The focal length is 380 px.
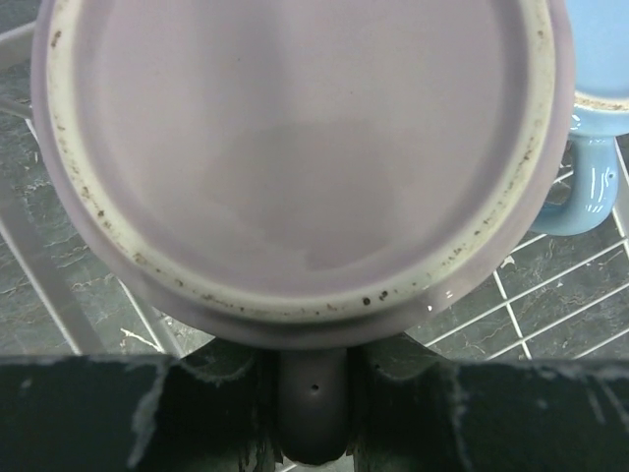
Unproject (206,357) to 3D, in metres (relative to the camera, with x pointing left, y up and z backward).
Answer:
(0.023, -0.024, -0.076)

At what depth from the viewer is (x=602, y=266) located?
0.276 meters

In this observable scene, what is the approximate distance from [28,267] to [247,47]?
0.729 feet

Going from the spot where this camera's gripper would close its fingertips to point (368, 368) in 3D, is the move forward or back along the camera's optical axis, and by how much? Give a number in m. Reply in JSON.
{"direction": "back", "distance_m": 0.077}

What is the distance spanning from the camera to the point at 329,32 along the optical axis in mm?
67

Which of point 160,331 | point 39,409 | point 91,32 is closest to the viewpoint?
point 39,409

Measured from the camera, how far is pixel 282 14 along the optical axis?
66 mm

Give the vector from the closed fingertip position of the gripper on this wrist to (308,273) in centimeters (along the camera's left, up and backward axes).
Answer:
(0.0, 1.2, 8.2)

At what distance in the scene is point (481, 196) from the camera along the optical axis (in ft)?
0.223

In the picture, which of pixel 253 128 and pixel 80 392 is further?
pixel 253 128

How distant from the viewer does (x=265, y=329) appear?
7.0cm

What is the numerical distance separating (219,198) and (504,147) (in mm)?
51

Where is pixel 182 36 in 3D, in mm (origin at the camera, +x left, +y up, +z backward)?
(24, 34, -66)

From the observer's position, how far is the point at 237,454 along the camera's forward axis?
0.066 m

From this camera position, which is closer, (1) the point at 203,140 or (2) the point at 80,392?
(2) the point at 80,392

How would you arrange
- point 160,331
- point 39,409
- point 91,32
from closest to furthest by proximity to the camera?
point 39,409 → point 91,32 → point 160,331

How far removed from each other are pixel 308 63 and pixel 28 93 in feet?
0.711

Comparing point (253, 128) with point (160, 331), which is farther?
point (160, 331)

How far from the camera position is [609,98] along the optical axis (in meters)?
0.120

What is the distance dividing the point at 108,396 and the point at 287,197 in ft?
0.140

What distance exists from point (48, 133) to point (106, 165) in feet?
0.038

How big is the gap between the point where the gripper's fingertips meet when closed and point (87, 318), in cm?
15.8

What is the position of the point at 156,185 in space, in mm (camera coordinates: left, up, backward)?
(29, 9, -67)

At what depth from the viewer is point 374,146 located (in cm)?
6.8

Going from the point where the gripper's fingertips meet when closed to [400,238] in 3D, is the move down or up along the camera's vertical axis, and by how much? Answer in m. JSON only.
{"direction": "up", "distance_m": 0.019}

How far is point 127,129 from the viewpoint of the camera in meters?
0.066

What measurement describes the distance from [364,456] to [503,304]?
0.715 feet
